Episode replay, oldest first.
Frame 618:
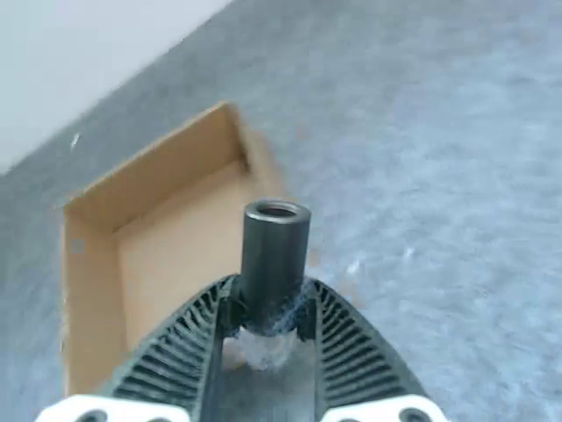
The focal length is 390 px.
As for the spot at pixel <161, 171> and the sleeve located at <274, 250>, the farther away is the spot at pixel <161, 171>.
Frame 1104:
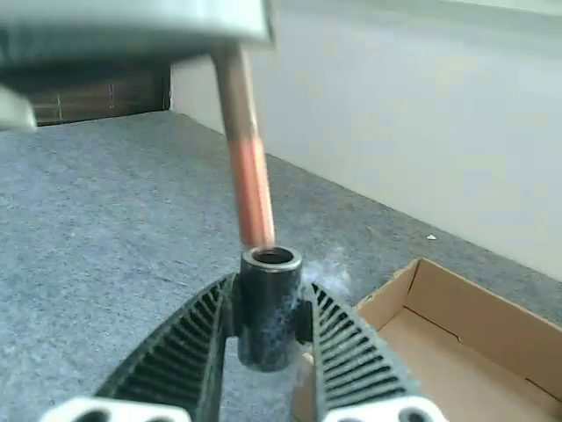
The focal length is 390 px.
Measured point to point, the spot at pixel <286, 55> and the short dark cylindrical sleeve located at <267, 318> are 19.5 inches apart.
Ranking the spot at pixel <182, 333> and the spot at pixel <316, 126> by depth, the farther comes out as the spot at pixel <316, 126>.
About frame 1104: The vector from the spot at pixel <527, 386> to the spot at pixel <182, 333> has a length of 11.0 inches.
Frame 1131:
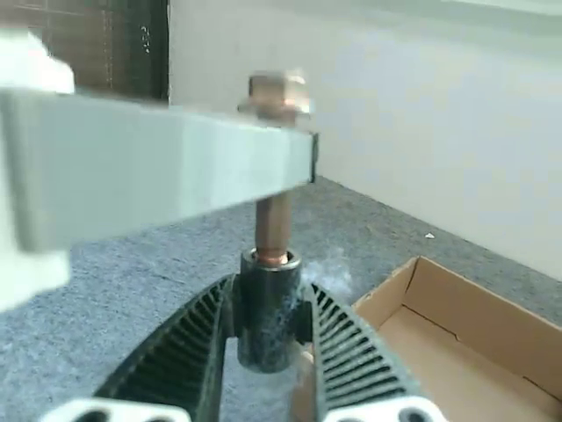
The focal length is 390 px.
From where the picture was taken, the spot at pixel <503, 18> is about 14.6 inches away.
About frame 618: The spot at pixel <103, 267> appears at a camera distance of 11.4 inches.
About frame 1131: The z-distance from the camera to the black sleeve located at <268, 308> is 4.3 inches.
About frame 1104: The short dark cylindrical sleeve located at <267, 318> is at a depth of 4.3 inches.
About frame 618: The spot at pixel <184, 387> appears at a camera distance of 3.2 inches.
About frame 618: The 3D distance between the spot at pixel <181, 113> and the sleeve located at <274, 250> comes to 10.9 inches.
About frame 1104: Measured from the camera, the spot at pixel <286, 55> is 21.4 inches away.
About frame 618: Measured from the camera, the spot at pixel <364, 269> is 9.0 inches away.
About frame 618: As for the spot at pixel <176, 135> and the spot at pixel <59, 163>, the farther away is the spot at pixel <59, 163>.
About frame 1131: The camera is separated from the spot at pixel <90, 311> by 11.2 inches.
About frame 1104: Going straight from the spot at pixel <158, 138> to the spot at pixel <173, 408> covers 23.6 inches.
